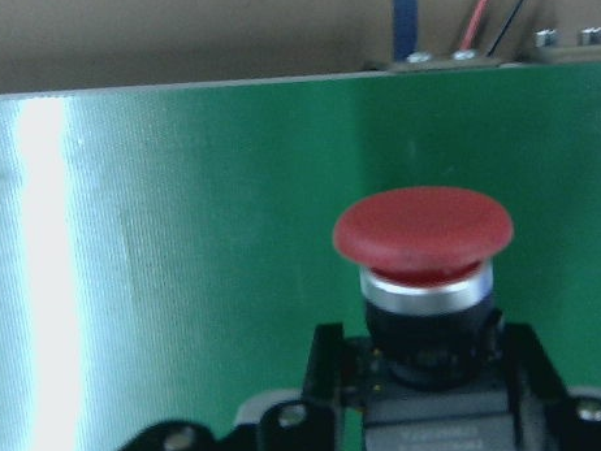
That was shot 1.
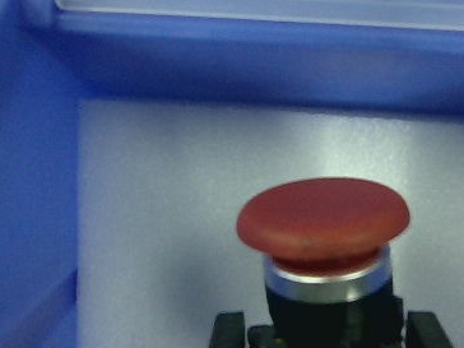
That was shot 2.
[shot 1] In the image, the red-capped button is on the right.
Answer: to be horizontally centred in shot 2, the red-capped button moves left.
